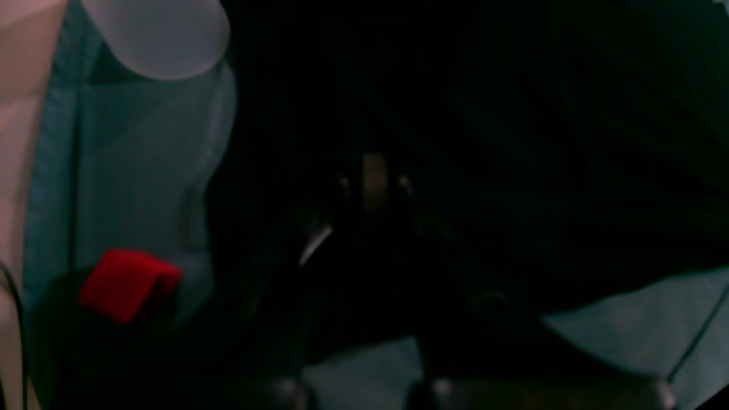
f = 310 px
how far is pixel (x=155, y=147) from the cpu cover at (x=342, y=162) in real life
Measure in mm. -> Not in the image
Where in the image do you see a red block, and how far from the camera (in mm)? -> (x=128, y=282), 165 millimeters
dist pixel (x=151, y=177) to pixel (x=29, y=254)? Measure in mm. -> About 81 millimeters
